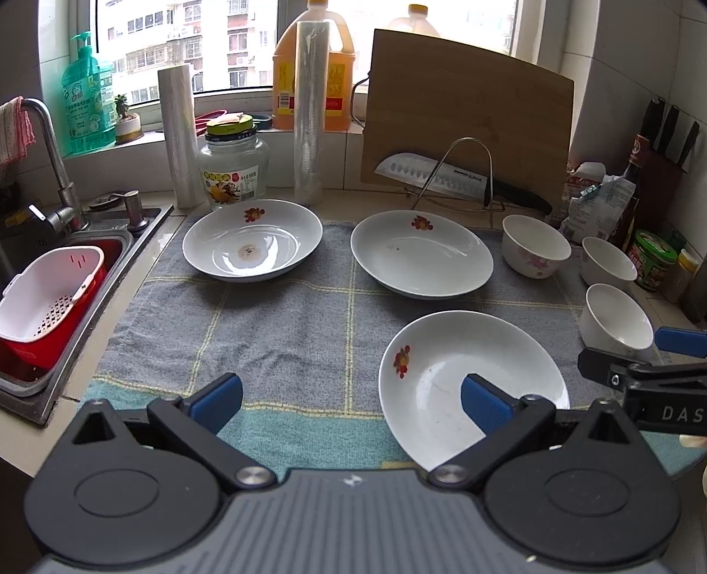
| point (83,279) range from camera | 42.7 centimetres |
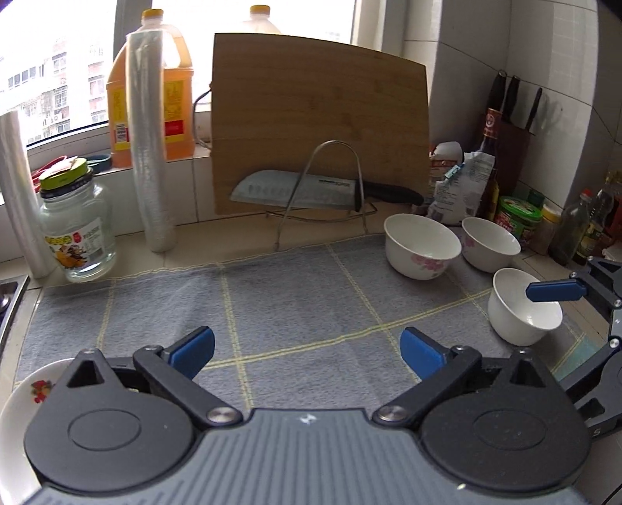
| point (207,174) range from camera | 40.7 centimetres |
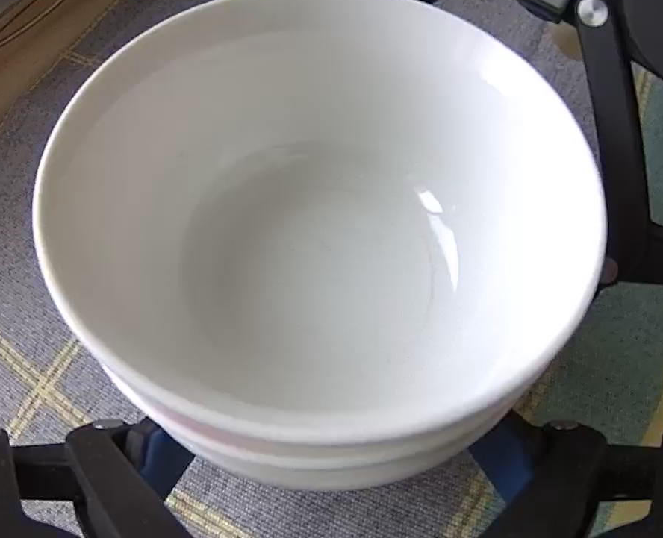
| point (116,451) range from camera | 8.8 centimetres |
